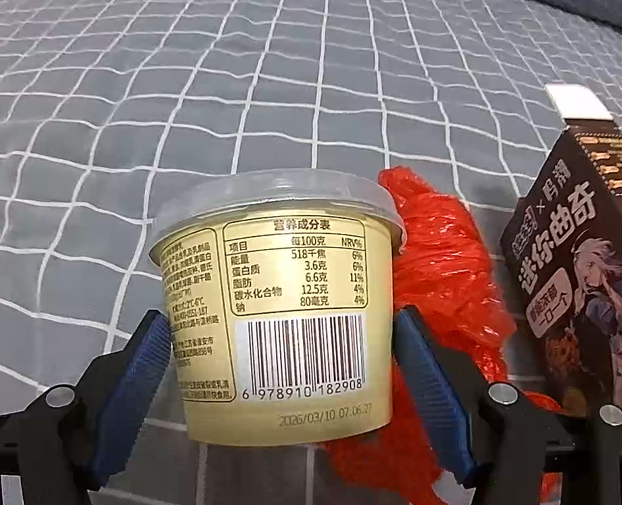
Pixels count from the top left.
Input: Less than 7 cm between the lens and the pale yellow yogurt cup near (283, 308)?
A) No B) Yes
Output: A
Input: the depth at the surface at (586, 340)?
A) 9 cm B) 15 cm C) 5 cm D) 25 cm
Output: B
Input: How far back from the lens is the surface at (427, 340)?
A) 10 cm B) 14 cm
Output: A
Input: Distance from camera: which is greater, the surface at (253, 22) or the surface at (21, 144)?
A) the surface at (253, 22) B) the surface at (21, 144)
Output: A
